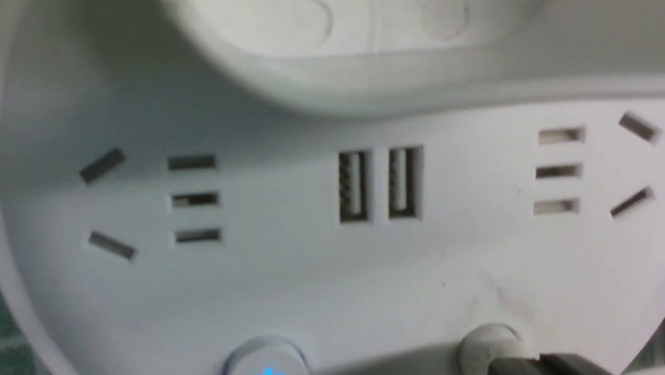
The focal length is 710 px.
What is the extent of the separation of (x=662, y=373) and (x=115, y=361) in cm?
13.6

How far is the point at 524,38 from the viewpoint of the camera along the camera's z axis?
0.120 m

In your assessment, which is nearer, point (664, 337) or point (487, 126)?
point (487, 126)

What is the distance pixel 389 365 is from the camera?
0.131 meters

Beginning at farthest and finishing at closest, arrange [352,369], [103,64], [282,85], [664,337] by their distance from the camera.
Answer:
[664,337], [352,369], [103,64], [282,85]

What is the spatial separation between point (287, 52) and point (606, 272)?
73 mm

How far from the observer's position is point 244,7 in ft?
0.371

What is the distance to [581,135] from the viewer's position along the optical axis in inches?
5.10

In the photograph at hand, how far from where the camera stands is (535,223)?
13.1 cm

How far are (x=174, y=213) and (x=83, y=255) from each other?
0.055 ft

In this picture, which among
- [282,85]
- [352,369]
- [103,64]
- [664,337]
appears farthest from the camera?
[664,337]

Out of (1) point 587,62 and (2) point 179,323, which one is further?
(2) point 179,323

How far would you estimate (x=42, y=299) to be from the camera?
0.383 feet

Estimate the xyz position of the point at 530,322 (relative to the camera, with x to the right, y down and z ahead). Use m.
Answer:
(0.037, 0.025, 0.135)

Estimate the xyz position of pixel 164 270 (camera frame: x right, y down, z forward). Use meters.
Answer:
(-0.028, 0.014, 0.118)

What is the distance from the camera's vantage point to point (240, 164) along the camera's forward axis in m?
0.117

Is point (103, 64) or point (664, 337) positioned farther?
point (664, 337)

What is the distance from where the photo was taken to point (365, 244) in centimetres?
12.5

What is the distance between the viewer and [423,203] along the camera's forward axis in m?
0.126

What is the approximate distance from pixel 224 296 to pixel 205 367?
0.046 ft

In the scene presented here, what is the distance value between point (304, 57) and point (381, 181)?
2.5 centimetres

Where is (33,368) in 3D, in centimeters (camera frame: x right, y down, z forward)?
(-6.5, 3.9, 14.9)
